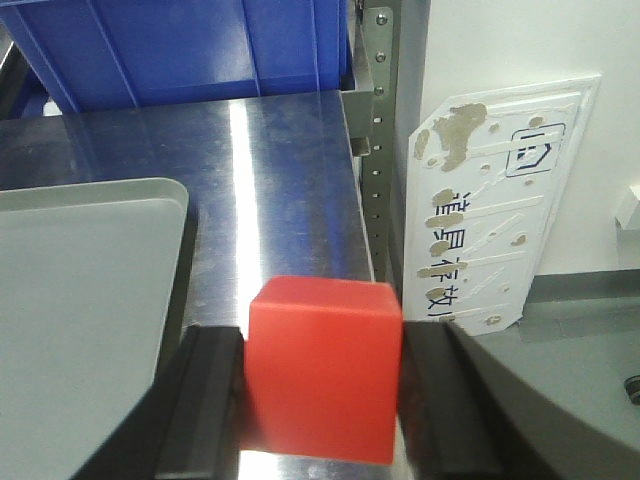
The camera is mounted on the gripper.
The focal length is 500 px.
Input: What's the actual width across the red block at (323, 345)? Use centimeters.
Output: Something like 3.0 cm.
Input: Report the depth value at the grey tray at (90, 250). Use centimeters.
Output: 37.2 cm from the camera.
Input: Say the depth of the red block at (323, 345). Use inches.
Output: Roughly 3.8 in.
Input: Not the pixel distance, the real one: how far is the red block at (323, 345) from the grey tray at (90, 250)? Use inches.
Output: Roughly 12.8 in.
